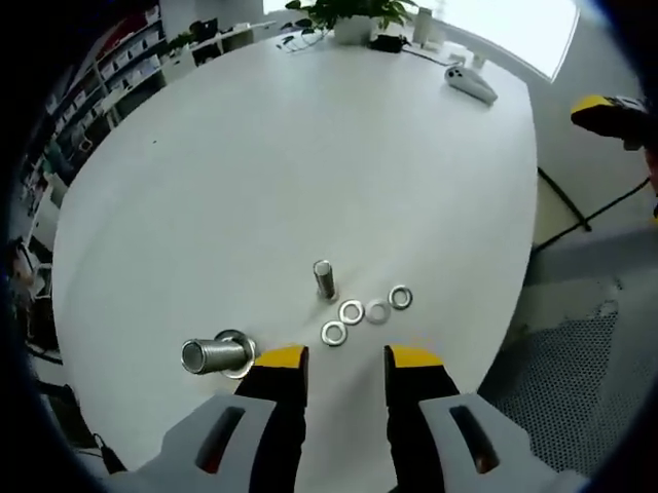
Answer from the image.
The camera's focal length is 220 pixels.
**How far does point (183, 155) lie from the point of view of this shot? I need it in cm.**
Around 23.9 cm.

**Along the viewing direction, how far away is point (206, 320)? I need it in cm.**
The depth is 15.4 cm.

**What's the spatial distance between point (165, 329) and point (226, 190)? I need it in cm.**
Looks like 15.9 cm.

**Tell me the distance between point (206, 320) and point (497, 315). I need it in cm.**
Approximately 25.9 cm.

**Please report the distance between the lens and point (299, 127). I need it in cm.**
The camera is 25.2 cm from point (299, 127).

**Is it point (248, 191) or point (165, 329) that's closer to the camera?**
point (165, 329)

